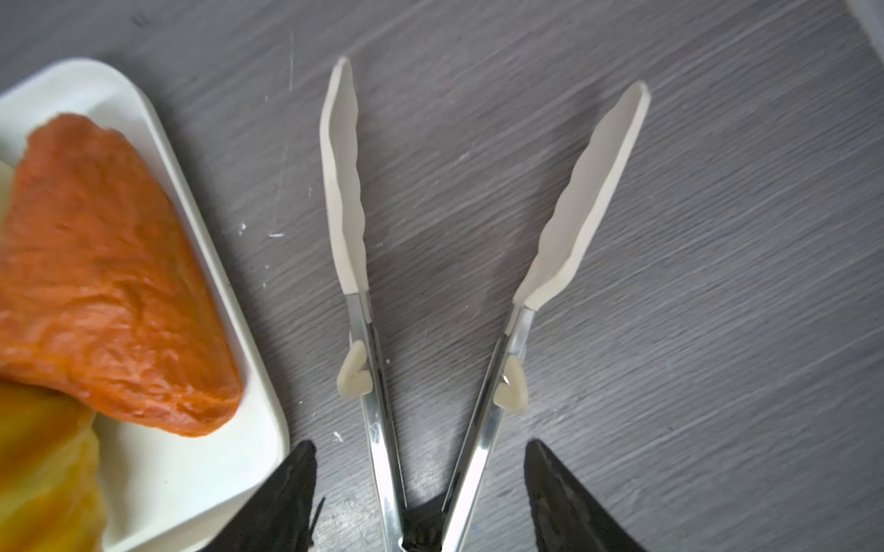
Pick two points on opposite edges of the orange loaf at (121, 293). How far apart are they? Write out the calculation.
Actual span ≈ 11.6 cm
Edges: (121, 134), (121, 420)
Span in pixels = 420 − 134 = 286 px
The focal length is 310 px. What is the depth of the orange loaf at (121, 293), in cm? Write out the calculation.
Depth = focal length × actual span / span in pixels = 310 × 11.6 / 286 = 12.6 cm
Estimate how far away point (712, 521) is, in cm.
14.1
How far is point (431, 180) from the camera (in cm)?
15.1
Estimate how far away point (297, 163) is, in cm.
15.5
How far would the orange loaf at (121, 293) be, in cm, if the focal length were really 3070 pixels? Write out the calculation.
Depth = focal length × actual span / span in pixels = 3070 × 11.6 / 286 = 124.5 cm
